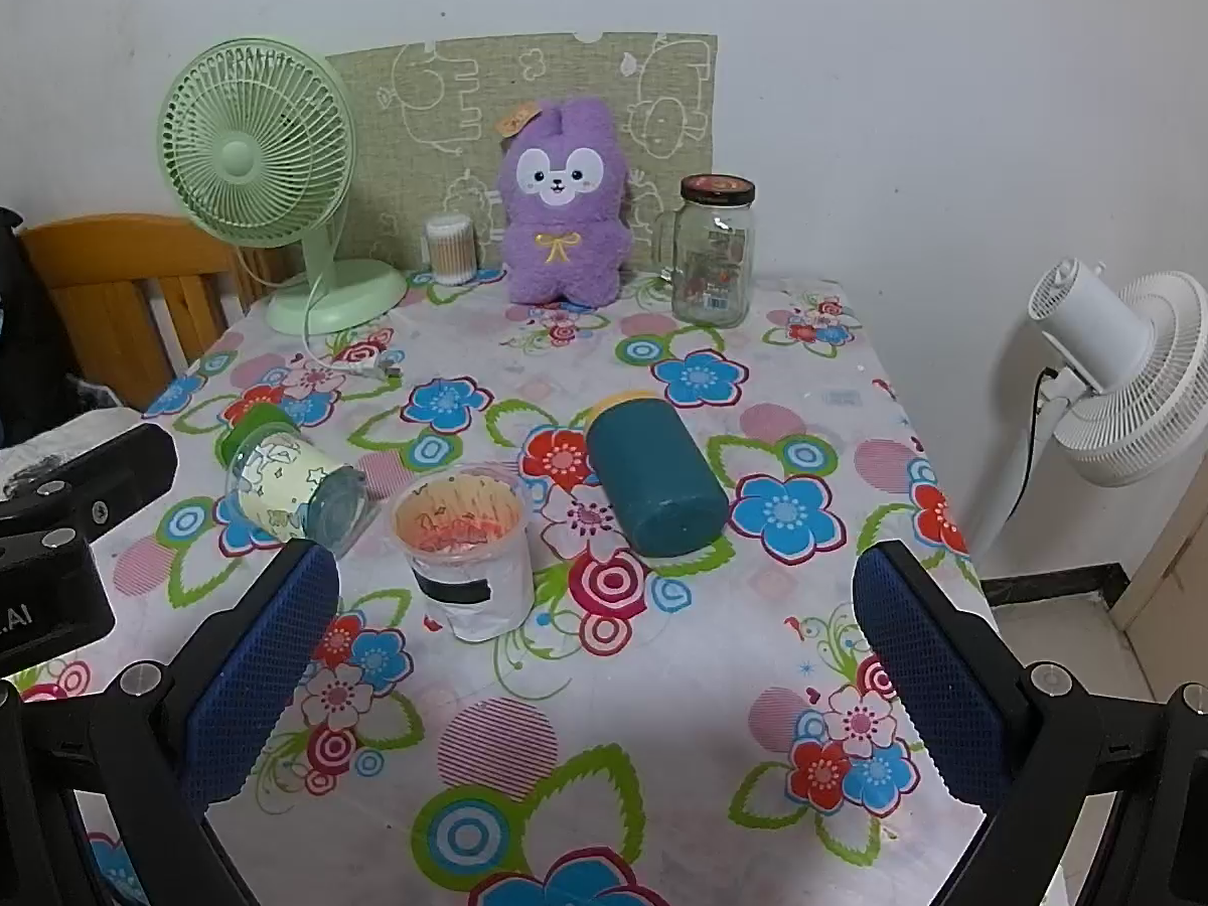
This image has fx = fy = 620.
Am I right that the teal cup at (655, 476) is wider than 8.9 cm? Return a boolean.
false
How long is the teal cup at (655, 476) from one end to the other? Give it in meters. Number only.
0.108
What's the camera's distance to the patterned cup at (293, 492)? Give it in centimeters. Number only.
33.4
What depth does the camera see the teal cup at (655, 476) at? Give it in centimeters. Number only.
35.8
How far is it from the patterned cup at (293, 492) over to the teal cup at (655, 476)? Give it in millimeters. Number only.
217
